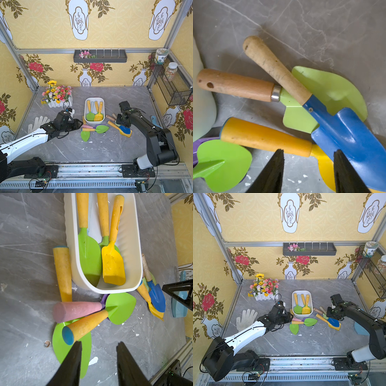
**distance left right from fingers to the blue metal shovel at (x=349, y=133)?**
Right: 0.046 m.

**depth of the blue metal shovel at (x=349, y=133)**
0.125 m.

